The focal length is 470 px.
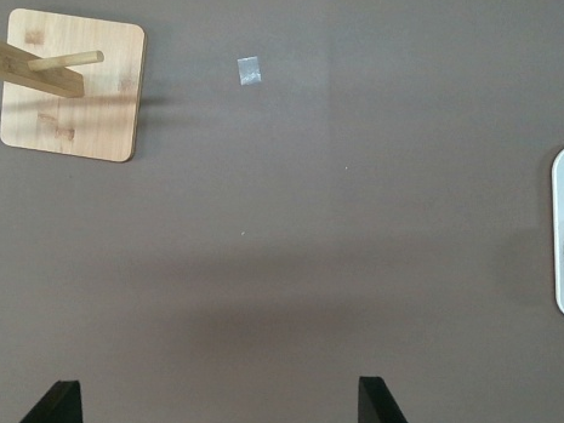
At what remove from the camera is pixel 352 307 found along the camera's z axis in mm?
585

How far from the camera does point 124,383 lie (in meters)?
0.590

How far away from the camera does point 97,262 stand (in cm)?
57.0

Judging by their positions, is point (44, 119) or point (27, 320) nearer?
point (44, 119)

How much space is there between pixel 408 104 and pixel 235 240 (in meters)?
0.259

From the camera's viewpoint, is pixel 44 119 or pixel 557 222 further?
pixel 557 222

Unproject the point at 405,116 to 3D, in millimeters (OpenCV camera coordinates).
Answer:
(144, -111, 559)

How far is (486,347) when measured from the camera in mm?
596

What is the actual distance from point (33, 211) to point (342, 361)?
427mm

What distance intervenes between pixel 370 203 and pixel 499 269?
177 mm

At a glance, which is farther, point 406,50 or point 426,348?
point 426,348

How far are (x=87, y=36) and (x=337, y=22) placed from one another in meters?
0.289

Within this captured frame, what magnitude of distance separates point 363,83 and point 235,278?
277 millimetres

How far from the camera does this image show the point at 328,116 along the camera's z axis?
0.556 m

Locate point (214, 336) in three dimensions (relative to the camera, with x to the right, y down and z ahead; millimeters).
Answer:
(-86, 157, 585)

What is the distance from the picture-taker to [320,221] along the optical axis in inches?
22.47

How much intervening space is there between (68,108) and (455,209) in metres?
0.475

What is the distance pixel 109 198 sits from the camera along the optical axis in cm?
56.1

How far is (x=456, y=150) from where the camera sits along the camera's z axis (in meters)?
0.565

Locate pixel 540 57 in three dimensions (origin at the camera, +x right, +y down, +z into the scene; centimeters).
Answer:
(29.5, -17.7, 55.4)

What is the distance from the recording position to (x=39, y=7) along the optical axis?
20.89 inches
